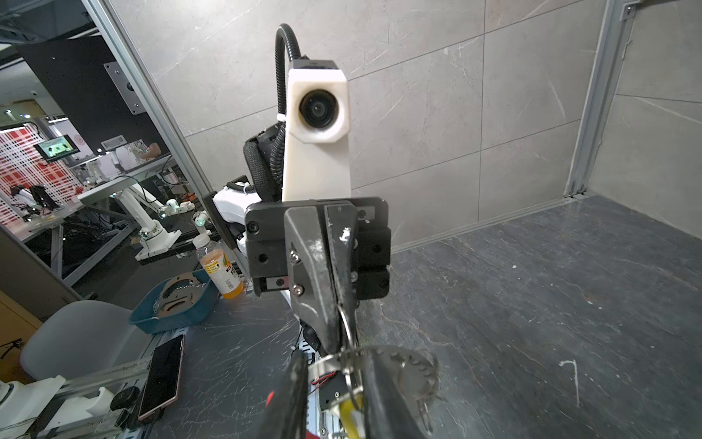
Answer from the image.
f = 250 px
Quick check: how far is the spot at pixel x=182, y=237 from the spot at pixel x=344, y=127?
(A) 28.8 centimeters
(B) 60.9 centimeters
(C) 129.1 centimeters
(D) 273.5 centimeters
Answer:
(C)
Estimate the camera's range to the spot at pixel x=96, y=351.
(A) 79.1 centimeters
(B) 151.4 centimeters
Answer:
(A)
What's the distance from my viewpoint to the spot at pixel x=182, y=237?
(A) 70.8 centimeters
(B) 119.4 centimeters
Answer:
(B)
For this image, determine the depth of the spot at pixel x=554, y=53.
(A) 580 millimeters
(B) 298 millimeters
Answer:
(A)
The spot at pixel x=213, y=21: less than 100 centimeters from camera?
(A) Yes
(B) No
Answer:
(A)
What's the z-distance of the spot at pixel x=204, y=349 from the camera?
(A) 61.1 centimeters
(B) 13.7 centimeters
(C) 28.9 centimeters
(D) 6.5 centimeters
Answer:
(A)
